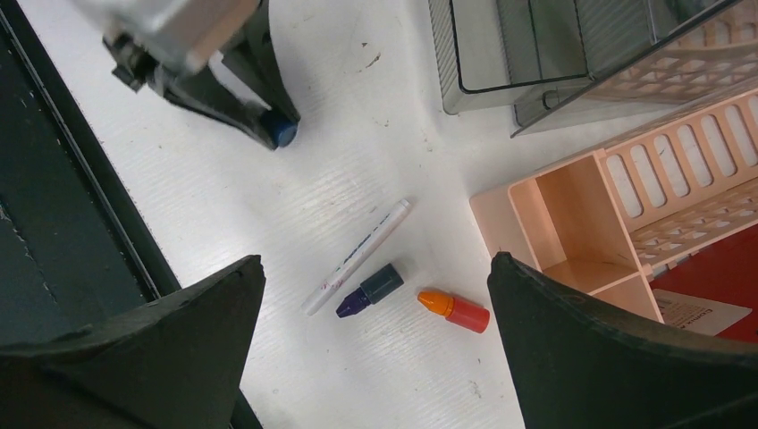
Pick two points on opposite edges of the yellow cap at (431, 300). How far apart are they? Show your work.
Physical span ≈ 2.9 cm
Endpoints: (417, 296), (452, 307)
Span in the image = sqrt((452 - 417)^2 + (307 - 296)^2) = 37 px
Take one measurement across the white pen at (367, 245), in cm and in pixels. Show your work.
Physical span ≈ 12.3 cm
Endpoints: (305, 312), (409, 202)
Span in the image = sqrt((409 - 305)^2 + (312 - 202)^2) = 151 px
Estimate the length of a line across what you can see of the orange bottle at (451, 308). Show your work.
Physical span ≈ 6.0 cm
Endpoints: (418, 295), (488, 323)
Span in the image = sqrt((488 - 418)^2 + (323 - 295)^2) = 75 px
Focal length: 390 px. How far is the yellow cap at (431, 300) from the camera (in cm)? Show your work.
Distance = focal length * physical span / span in the image = 390 * 2.9 / 37 = 30.6 cm
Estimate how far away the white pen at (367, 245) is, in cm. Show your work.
Distance = focal length * physical span / span in the image = 390 * 12.3 / 151 = 31.8 cm
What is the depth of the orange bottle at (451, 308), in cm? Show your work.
Distance = focal length * physical span / span in the image = 390 * 6.0 / 75 = 31.2 cm
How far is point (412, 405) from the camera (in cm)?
32.0
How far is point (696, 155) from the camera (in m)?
0.342
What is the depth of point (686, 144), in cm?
34.1
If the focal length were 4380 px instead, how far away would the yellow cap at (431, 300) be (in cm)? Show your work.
Distance = focal length * physical span / span in the image = 4380 * 2.9 / 37 = 343.3 cm
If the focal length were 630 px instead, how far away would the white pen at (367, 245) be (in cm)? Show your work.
Distance = focal length * physical span / span in the image = 630 * 12.3 / 151 = 51.3 cm
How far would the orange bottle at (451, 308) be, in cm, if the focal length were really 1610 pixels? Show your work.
Distance = focal length * physical span / span in the image = 1610 * 6.0 / 75 = 128.8 cm
